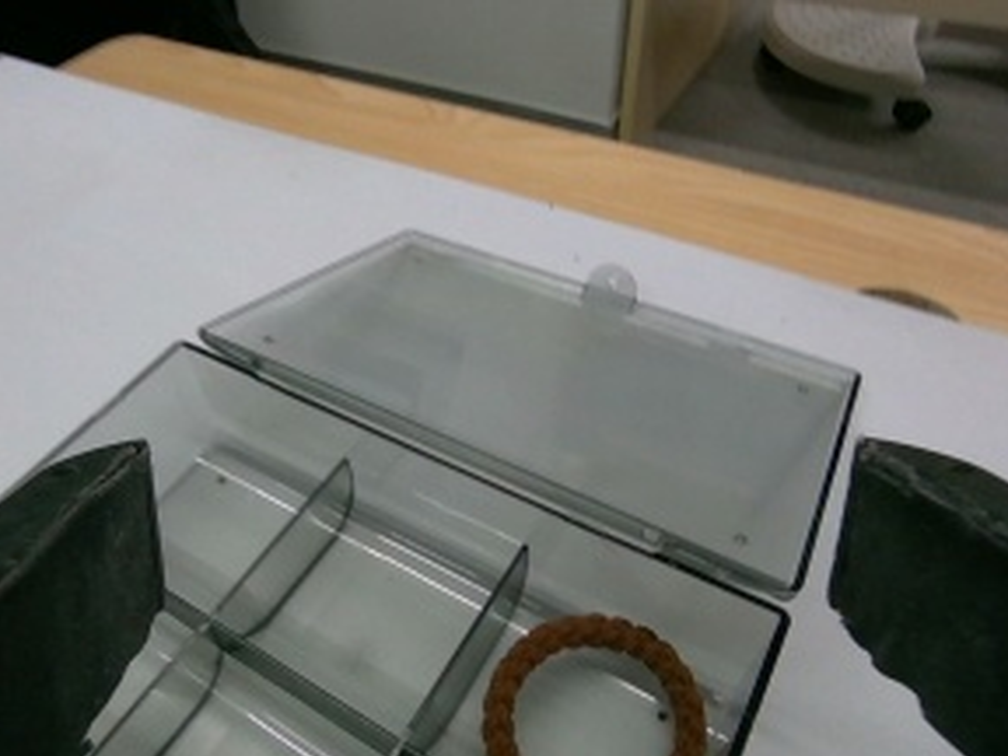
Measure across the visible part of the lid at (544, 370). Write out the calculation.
Physical span ≈ 19.8 cm
Edge pixels: (323, 274), (823, 493)
Apparent span = √((823 − 323)² + (493 − 274)²) = 546 px
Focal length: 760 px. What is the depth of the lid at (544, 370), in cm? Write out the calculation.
Depth = focal length × physical span / apparent span = 760 × 19.8 / 546 = 27.6 cm
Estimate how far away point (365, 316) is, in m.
0.298
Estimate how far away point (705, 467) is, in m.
0.239
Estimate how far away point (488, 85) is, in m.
1.528
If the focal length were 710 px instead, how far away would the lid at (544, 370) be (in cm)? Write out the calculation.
Depth = focal length × physical span / apparent span = 710 × 19.8 / 546 = 25.7 cm
